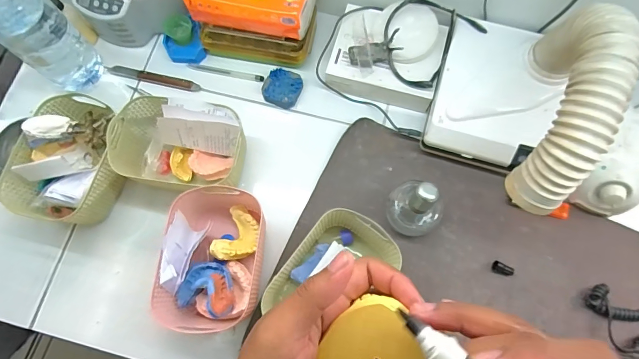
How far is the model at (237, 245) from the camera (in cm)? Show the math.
Edge pixels: (234, 205), (234, 260)
Physical size: about 7.4 cm
Apparent size = 260 - 205 = 55 px
Focal length: about 380 px
Depth = focal length * physical size / apparent size = 380 * 7.4 / 55 = 51.1 cm
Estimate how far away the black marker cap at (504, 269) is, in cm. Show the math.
Edge pixels: (491, 264), (513, 275)
Physical size: about 3.3 cm
Apparent size = sqrt((513 - 491)^2 + (275 - 264)^2) = 25 px
Depth = focal length * physical size / apparent size = 380 * 3.3 / 25 = 50.2 cm
